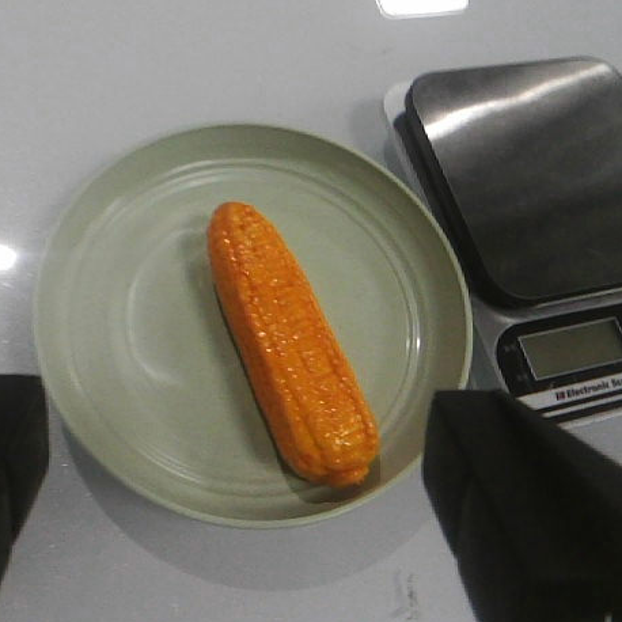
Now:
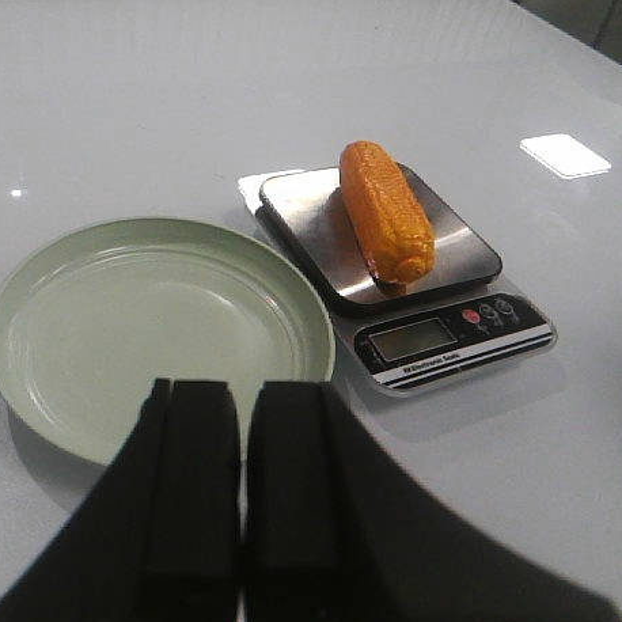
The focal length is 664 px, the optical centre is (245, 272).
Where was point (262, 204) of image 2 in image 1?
[406, 112]
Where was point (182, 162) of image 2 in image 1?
[303, 15]
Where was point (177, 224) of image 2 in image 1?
[287, 134]
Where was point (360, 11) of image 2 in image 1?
out of view
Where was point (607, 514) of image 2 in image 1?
out of view
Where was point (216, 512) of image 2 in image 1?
on the gripper
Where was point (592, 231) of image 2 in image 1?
out of view
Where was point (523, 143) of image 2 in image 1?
out of view
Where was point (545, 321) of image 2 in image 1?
out of view
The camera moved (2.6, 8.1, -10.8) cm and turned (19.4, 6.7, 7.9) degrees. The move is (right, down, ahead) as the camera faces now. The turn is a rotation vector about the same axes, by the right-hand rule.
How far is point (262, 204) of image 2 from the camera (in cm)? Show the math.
Match in image 1: (406, 112)
Lens distortion: small
Without the rotation = (406, 112) rotated by (-19.4, -6.7, -7.9) degrees = (315, 326)
Disparity in y = 326 - 204 = 122 px
Pixels from centre = 326 - 272 = 54 px
Depth = (focal length * move down - pixels from centre * move ahead) / disparity = (664 * 8.1 - 54 * (-10.8)) / 122 = (5378.4 - (-583.2)) / 122 = 5961.6 / 122 = 48.9 cm
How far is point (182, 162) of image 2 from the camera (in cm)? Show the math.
Match in image 1: (303, 15)
Lens distortion: small
Without the rotation = (303, 15) rotated by (-19.4, -6.7, -7.9) degrees = (205, 251)
Disparity in y = 251 - 162 = 89 px
Pixels from centre = 251 - 272 = -21 px
Depth = (focal length * move down - pixels from centre * move ahead) / disparity = (664 * 8.1 - (-21) * (-10.8)) / 89 = (5378.4 - 226.8) / 89 = 5151.6 / 89 = 57.9 cm
